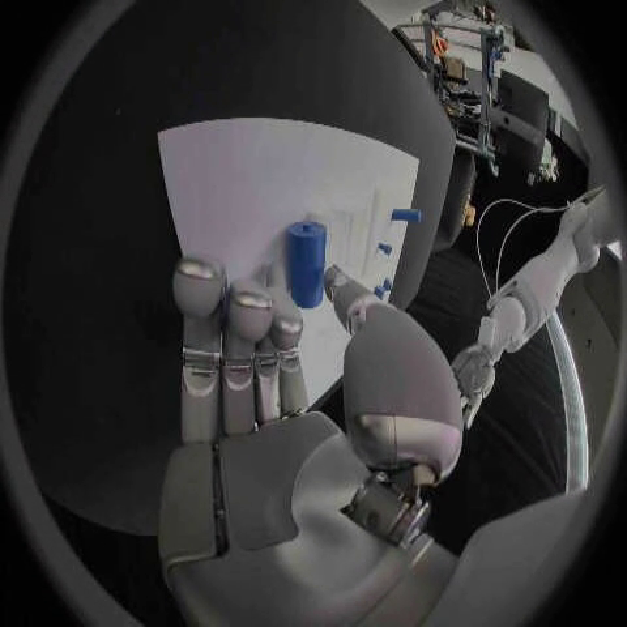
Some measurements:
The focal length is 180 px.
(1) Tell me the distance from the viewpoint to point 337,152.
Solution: 13.6 cm from the camera.
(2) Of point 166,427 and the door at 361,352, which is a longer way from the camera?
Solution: This image doesn't seem to have a door in it.
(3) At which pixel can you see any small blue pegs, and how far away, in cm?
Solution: 385,250, 23.9 cm
